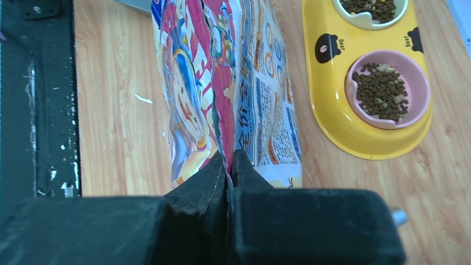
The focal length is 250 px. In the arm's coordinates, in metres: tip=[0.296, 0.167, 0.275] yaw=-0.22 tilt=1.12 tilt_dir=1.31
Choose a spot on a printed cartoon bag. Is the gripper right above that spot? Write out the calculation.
Printed cartoon bag: pixel (220, 45)
Spot straight below the gripper: (232, 153)
Offset right in the picture ≈ -0.008 m
Offset up in the picture ≈ 0.063 m
Picture right, in the arm's axes = (cos(yaw), sin(yaw)) = (cos(-0.22), sin(-0.22)) = (0.976, -0.218)
Picture up, in the arm's axes = (-sin(yaw), cos(yaw)) = (0.218, 0.976)
Move = offset right × picture right + offset up × picture up = -0.008 × (0.976, -0.218) + 0.063 × (0.218, 0.976) = (0.006, 0.063) m
New position = tip + move = (0.296, 0.167) + (0.006, 0.063) = (0.302, 0.230) m
Distance to move = √(0.006² + 0.063²) = 0.063 m
Lined up (within 0.02 m)? 0.063 ≥ 0.02, so no
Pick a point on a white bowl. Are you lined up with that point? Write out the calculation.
White bowl: pixel (361, 19)
Spot straight below the gripper: (232, 153)
Offset right in the picture ≈ 0.212 m
Offset up in the picture ≈ 0.241 m
Picture right, in the arm's axes = (cos(yaw), sin(yaw)) = (cos(-0.22), sin(-0.22)) = (0.976, -0.218)
Picture up, in the arm's axes = (-sin(yaw), cos(yaw)) = (0.218, 0.976)
Move = offset right × picture right + offset up × picture up = 0.212 × (0.976, -0.218) + 0.241 × (0.218, 0.976) = (0.259, 0.189) m
New position = tip + move = (0.296, 0.167) + (0.259, 0.189) = (0.555, 0.356) m
Distance to move = √(0.259² + 0.189²) = 0.321 m
Lined up (within 0.02 m)? 0.321 ≥ 0.02, so no
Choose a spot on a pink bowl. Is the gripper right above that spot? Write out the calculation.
Pink bowl: pixel (395, 59)
Spot straight below the gripper: (232, 153)
Offset right in the picture ≈ 0.270 m
Offset up in the picture ≈ 0.178 m
Picture right, in the arm's axes = (cos(yaw), sin(yaw)) = (cos(-0.22), sin(-0.22)) = (0.976, -0.218)
Picture up, in the arm's axes = (-sin(yaw), cos(yaw)) = (0.218, 0.976)
Move = offset right × picture right + offset up × picture up = 0.270 × (0.976, -0.218) + 0.178 × (0.218, 0.976) = (0.302, 0.115) m
New position = tip + move = (0.296, 0.167) + (0.302, 0.115) = (0.598, 0.282) m
Distance to move = √(0.302² + 0.115²) = 0.323 m
Lined up (within 0.02 m)? 0.323 ≥ 0.02, so no
